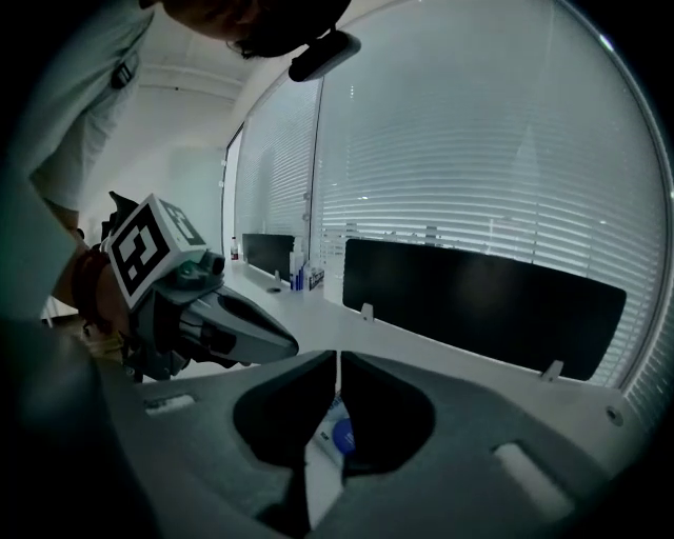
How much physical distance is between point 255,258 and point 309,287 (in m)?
0.64

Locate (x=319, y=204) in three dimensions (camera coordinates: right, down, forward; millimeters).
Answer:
(-72, -238, 572)

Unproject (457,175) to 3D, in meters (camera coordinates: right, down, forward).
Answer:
(0.268, -0.209, 0.278)

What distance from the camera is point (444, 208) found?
313mm

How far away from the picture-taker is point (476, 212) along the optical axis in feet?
0.88

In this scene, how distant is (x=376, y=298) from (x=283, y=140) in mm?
879

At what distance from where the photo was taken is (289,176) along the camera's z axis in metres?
0.67

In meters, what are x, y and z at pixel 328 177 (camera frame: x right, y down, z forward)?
(-0.038, -0.327, 0.527)

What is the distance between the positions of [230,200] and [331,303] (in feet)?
5.30

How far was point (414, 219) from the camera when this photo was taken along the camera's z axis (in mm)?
366

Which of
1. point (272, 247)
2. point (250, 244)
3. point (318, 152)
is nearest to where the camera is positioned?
point (318, 152)

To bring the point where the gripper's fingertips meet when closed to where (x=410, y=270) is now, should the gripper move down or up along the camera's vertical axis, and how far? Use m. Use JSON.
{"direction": "up", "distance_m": 0.048}

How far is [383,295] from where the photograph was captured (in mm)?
422

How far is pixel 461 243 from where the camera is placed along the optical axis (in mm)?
299

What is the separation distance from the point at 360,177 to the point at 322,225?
0.717 ft

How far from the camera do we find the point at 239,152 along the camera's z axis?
1.13 metres

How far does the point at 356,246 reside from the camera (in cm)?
45.7

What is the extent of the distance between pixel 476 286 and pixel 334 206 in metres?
0.47

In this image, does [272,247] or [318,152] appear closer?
[318,152]

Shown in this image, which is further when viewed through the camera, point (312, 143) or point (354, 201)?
point (312, 143)

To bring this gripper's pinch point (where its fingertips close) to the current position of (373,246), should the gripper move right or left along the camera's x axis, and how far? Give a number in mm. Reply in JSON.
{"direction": "right", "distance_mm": 101}

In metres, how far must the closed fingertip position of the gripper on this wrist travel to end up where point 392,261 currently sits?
0.33

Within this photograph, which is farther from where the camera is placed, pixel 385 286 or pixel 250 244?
pixel 250 244

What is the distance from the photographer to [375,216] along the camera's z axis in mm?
437

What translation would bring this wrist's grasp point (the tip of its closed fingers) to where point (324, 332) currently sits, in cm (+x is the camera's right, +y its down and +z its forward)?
(-2.9, 11.5, 29.1)

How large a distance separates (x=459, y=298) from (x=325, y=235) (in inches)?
18.07

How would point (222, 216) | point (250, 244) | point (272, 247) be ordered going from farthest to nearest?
point (222, 216), point (250, 244), point (272, 247)
